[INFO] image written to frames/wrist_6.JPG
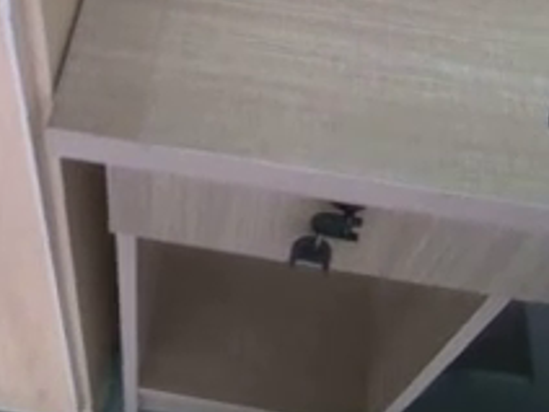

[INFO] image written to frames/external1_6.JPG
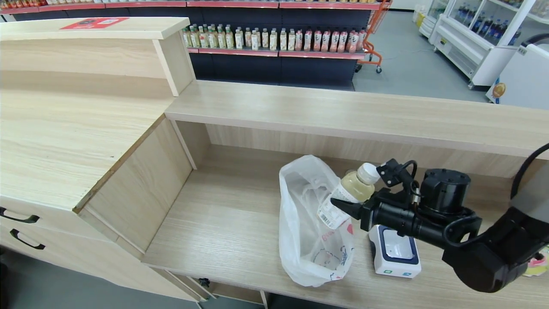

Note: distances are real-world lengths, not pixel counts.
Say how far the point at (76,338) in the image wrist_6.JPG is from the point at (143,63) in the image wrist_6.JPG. ~0.369 meters
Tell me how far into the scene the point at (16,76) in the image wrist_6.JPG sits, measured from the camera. Roughly 0.405 meters from the viewpoint.
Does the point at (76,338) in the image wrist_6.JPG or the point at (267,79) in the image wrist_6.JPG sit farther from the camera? The point at (76,338) in the image wrist_6.JPG is further.
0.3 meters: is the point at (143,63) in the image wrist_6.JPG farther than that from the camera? yes
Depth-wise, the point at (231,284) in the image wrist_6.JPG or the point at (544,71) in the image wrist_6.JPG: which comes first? The nearer one is the point at (544,71) in the image wrist_6.JPG.
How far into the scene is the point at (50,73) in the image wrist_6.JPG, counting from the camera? About 0.429 meters from the camera.
